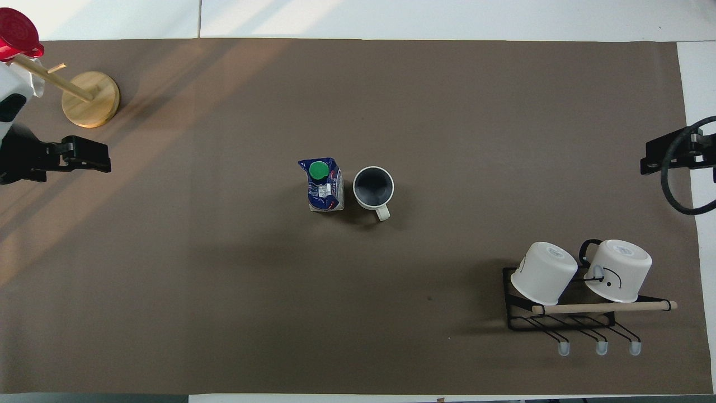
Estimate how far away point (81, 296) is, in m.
0.840
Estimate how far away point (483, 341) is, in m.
0.820
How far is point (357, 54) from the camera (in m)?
0.892
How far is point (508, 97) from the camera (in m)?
0.882
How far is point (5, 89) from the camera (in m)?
0.360
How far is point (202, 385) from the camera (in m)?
0.809
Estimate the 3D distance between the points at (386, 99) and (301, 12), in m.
0.293
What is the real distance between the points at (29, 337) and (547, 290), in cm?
106.4
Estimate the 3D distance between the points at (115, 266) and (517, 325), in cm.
88.4
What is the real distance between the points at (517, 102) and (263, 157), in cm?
59.5
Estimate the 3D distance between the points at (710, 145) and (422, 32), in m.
0.649
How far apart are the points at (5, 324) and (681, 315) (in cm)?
145.3
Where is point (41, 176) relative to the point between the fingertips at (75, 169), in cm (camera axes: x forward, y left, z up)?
-0.7, 4.2, -1.0
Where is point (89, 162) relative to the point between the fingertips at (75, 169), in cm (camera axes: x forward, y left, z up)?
-7.0, -6.8, 0.4
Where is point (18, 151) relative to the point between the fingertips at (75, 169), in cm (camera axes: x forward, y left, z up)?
-13.8, -4.1, 0.8
